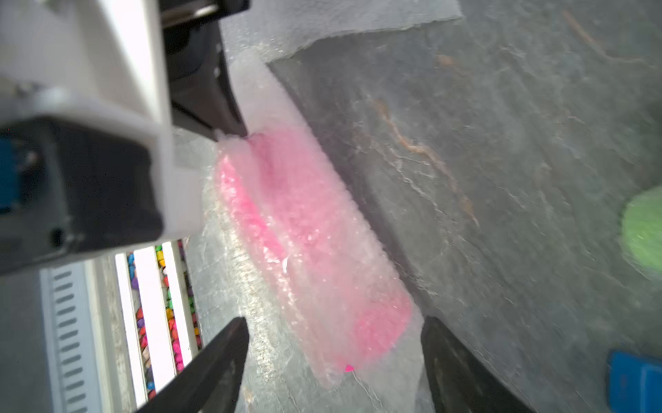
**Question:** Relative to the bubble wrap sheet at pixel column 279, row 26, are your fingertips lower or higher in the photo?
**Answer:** lower

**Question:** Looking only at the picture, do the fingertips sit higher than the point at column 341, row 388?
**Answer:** yes

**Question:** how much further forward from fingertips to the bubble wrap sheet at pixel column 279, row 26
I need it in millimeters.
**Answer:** around 278 mm

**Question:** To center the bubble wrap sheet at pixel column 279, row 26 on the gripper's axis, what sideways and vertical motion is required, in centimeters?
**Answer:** 6.8 cm left, then 13.9 cm up

